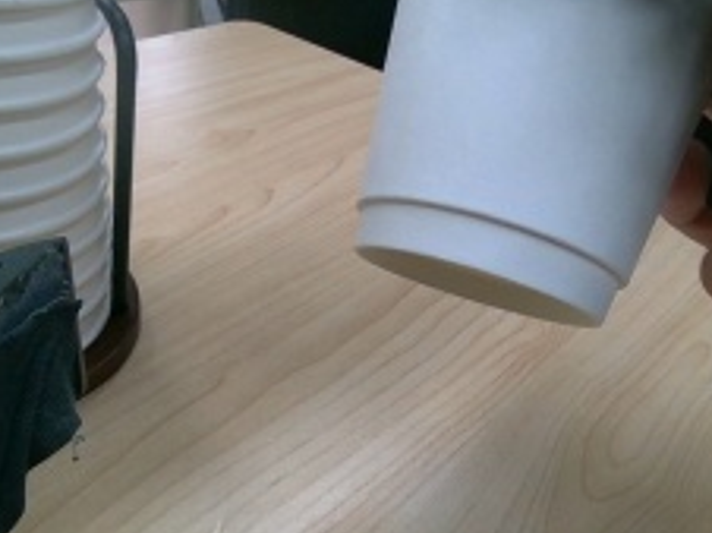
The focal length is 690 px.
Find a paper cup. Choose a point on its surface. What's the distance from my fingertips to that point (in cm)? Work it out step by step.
Where the fingertips would meet: at (388, 300), depth: about 11.4 cm
Paper cup: at (559, 48), depth: about 12.8 cm
Forward = object depth - fingertip depth = 12.8 - 11.4 = 1.4 cm
Right of the fingertips: about 3.3 cm
Down from the fingertips: about -4.6 cm
Total distance = sqrt(forward^2 + right^2 + down^2) = sqrt(1.4^2 + 3.3^2 + (-4.6)^2) = 5.8 cm
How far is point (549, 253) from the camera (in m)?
0.13
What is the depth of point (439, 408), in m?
0.27
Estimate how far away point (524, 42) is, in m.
0.13
